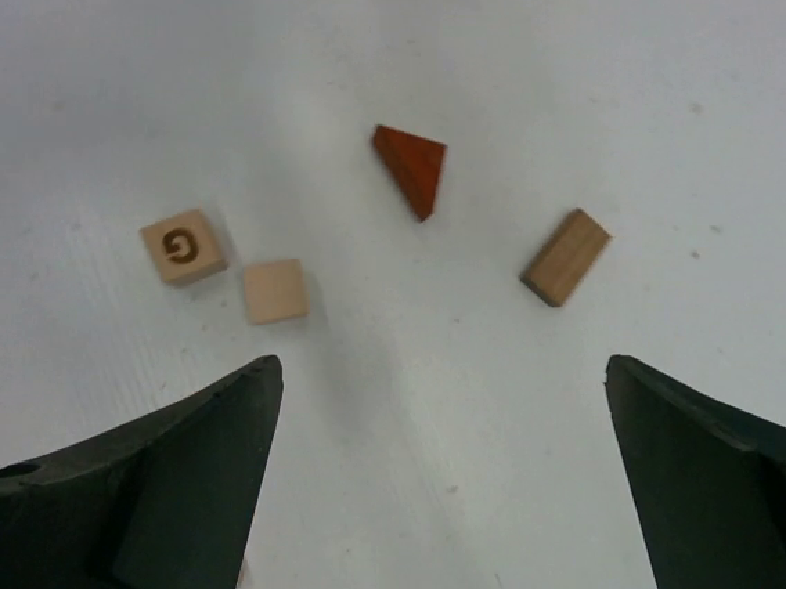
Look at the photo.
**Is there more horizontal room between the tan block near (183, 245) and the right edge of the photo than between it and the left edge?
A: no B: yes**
B

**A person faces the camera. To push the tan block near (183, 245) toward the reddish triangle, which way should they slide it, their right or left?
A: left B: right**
A

